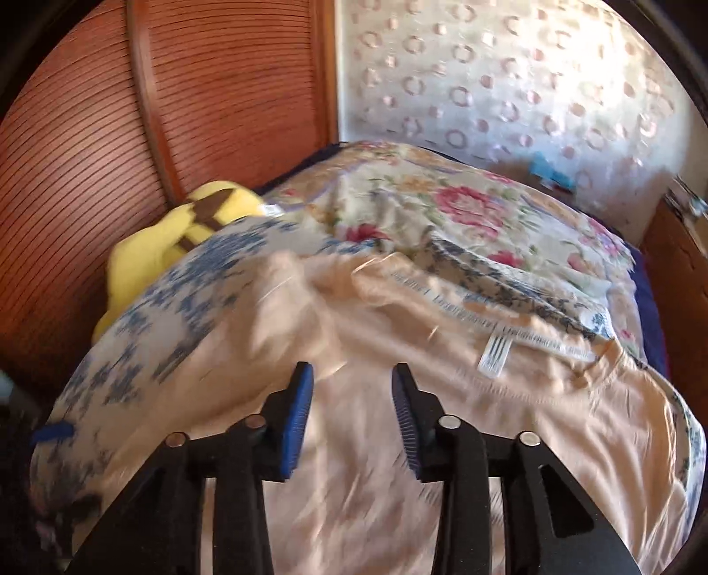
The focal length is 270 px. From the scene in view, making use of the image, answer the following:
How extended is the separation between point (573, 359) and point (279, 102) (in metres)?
1.029

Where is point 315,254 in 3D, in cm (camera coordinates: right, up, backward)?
(-3.5, 4.2, -24.4)

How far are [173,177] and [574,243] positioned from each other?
4.123 feet

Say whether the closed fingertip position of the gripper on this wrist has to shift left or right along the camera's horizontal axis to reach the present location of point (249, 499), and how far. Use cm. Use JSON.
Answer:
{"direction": "left", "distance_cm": 2.9}

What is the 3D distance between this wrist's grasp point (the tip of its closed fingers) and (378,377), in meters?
0.035

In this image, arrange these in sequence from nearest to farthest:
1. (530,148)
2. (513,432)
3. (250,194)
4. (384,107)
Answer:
(513,432)
(250,194)
(530,148)
(384,107)

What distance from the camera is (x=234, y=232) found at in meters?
0.283

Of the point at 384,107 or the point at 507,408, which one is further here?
the point at 384,107

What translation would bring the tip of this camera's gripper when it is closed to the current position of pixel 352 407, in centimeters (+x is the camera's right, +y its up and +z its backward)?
(-0.2, -2.5, -2.1)

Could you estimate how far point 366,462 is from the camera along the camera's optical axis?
129mm

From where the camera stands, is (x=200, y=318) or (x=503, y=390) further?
(x=200, y=318)

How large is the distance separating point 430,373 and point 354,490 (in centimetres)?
8.3

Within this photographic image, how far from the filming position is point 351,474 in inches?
4.93

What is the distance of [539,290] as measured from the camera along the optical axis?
0.543m

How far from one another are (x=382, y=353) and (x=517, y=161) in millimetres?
1802

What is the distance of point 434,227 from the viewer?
28.32 inches

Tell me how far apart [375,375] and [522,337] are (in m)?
0.111

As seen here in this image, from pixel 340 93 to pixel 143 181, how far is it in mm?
1680

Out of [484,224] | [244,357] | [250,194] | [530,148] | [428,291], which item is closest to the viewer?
[244,357]

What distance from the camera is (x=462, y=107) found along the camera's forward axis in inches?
50.92

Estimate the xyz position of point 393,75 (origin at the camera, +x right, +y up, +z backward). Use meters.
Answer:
(0.258, 1.477, -1.336)

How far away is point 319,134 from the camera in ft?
3.297

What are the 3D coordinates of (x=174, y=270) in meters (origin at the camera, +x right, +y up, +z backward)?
(-0.190, 0.032, -0.246)

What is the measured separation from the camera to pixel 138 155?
461 millimetres

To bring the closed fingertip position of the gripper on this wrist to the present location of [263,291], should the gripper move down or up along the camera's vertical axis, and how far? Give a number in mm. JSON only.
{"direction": "up", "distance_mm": 44}

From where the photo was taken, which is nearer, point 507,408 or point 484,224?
point 507,408

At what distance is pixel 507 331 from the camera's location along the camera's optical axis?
17.5cm
